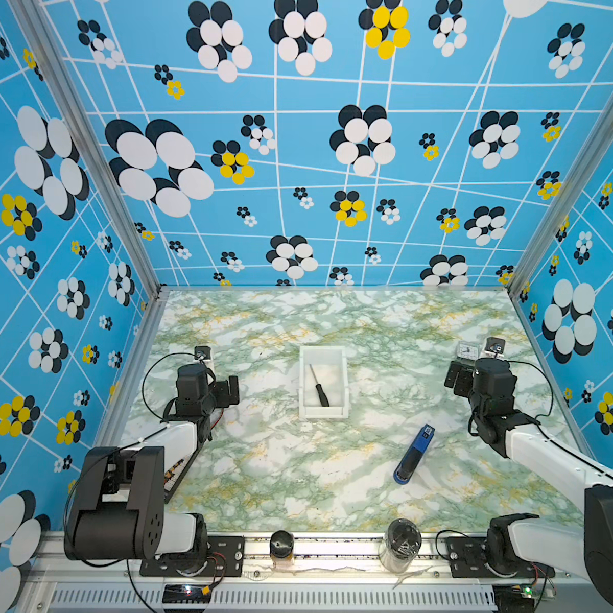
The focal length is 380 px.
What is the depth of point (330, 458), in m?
0.882
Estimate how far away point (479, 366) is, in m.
0.699
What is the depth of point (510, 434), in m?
0.613
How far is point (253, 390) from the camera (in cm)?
99.9
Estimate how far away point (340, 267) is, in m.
1.215
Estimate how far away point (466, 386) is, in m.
0.815
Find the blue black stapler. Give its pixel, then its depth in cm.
(403, 471), 81.7 cm
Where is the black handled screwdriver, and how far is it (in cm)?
(324, 400), 96.1 cm
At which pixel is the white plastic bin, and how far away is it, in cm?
(329, 363), 106.3 cm
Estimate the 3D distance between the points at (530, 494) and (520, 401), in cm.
23.1
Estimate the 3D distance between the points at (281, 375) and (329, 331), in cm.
19.9
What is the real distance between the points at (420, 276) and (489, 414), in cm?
63.4
